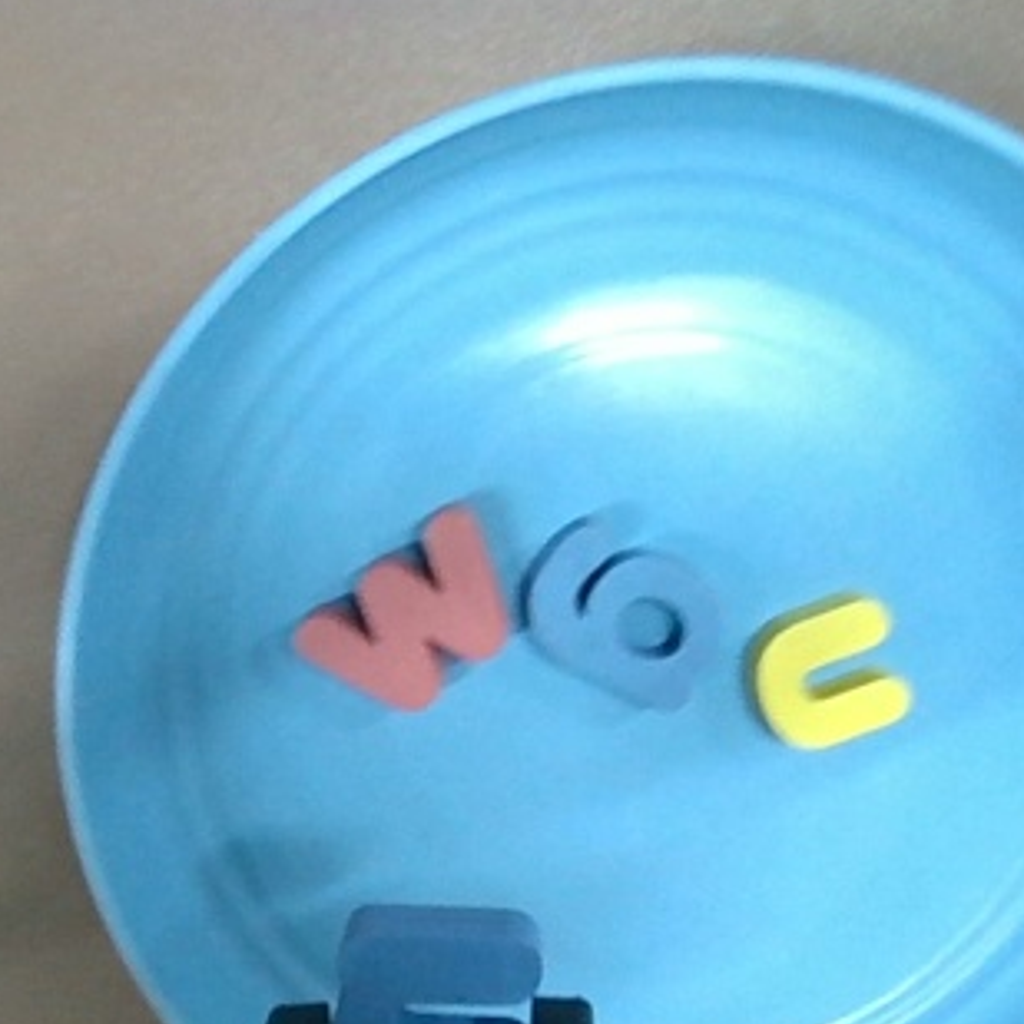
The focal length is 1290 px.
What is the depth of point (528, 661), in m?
0.22
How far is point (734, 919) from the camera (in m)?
0.23
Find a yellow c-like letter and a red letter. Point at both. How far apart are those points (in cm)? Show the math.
Yellow c-like letter: pixel (833, 627), depth ≈ 21.6 cm
Red letter: pixel (422, 618), depth ≈ 21.0 cm
Difference in the image plane ≈ 6.9 cm
Depth difference = 21.6 - 21.0 = 0.6 cm
Distance = sqrt(difference in the image plane^2 + depth difference^2) = sqrt(6.9^2 + 0.6^2) = 6.9 cm
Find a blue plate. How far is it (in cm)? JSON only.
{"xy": [783, 319], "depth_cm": 20.8}
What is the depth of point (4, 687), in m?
0.22
